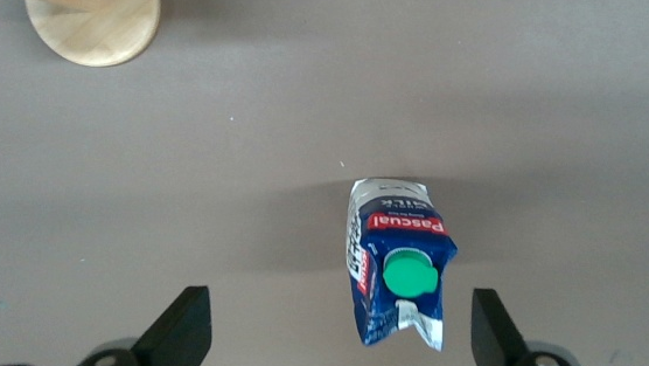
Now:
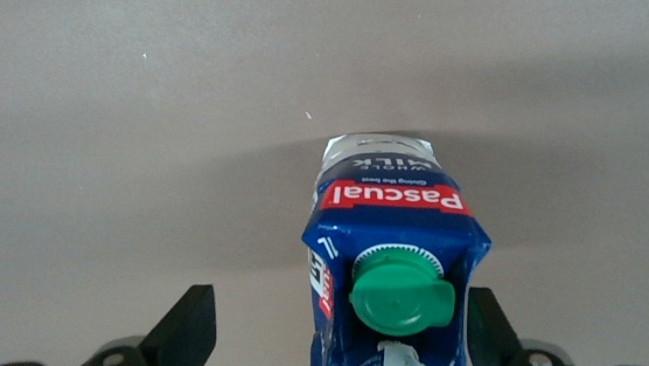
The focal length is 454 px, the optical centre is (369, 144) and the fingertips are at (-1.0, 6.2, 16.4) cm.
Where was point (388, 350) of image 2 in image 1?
[401, 305]
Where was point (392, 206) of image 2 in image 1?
[406, 228]
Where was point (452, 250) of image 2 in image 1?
[437, 252]
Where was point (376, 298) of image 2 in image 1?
[396, 276]
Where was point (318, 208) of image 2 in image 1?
[365, 228]
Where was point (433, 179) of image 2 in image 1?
[427, 214]
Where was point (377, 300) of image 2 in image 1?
[397, 277]
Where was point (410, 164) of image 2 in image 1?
[414, 204]
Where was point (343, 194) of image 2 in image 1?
[379, 221]
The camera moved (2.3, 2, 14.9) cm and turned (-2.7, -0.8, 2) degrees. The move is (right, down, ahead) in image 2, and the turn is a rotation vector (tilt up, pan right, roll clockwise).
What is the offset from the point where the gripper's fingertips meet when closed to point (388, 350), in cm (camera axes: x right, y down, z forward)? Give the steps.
Same point in image 1: (401, 305)
Lens distortion: small
Without the rotation = (401, 305) rotated by (2.7, 0.8, -2) degrees = (412, 280)
Disparity in y = 280 − 350 = -70 px
Pixels from centre = 280 − 144 = 136 px
Depth = (focal length × move down − pixels from centre × move ahead) / disparity = (454 × 2 − 136 × 14.9) / (-70) = (908 − 2026.4) / (-70) = -1118.4 / (-70) = 16.0 cm
Right of the camera = (x − centre x) × depth / focal length = (388 − 369) × 16.0 / 454 = 0.7 cm
Down from the camera = (y − centre y) × depth / focal length = (350 − 144) × 16.0 / 454 = 7.3 cm
From the fingertips = (right, down, depth) − fingertips = (0.7, 7.3, 16.0) − (-1.0, 6.2, 16.4) = (1.7, 1.1, -0.4) cm
Between the fingers? maybe
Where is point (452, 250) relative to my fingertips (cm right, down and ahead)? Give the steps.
Same point in image 1: (437, 252)
Lens distortion: small, but the parallax is too slight for a reliable depth
Estimated depth ≈ 15.7 cm
Right of the camera = (x − centre x) × depth / focal length = (452 − 369) × 15.7 / 454 = 2.9 cm
Down from the camera = (y − centre y) × depth / focal length = (250 − 144) × 15.7 / 454 = 3.7 cm
From the fingertips = (right, down, depth) − fingertips = (2.9, 3.7, 15.7) − (-1.0, 6.2, 16.4) = (3.9, -2.5, -0.7) cm
Between the fingers? no
